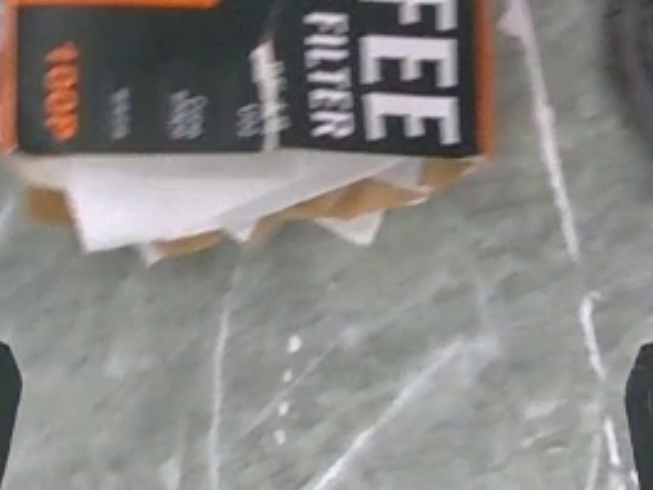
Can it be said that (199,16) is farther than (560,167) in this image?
No

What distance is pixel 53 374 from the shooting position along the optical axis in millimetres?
338

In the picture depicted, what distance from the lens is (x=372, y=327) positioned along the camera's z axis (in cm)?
35.4

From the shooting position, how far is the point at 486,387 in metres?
0.358

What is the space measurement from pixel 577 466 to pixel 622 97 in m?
0.128

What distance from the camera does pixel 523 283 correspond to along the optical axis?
1.189ft

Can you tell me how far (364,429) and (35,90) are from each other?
5.90 inches

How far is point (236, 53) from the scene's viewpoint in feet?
0.968

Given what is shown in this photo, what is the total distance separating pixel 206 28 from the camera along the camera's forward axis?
0.295 m

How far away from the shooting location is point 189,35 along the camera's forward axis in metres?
0.294

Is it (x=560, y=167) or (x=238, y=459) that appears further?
(x=560, y=167)

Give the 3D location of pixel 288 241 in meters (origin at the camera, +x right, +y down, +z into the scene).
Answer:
(-0.012, -0.001, 0.352)

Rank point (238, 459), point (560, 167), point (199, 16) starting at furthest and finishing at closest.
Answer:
point (560, 167), point (238, 459), point (199, 16)

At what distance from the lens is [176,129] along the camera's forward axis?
0.290 metres

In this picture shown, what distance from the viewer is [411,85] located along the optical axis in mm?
306

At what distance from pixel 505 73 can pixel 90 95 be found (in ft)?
0.487

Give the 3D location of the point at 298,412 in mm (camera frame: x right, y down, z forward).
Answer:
(-9, 54, 348)

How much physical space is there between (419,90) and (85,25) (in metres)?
0.095

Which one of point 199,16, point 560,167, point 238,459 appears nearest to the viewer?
point 199,16

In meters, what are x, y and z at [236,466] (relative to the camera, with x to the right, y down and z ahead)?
(-0.029, 0.071, 0.344)

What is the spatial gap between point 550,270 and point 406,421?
7.1 cm

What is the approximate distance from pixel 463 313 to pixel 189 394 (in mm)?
95
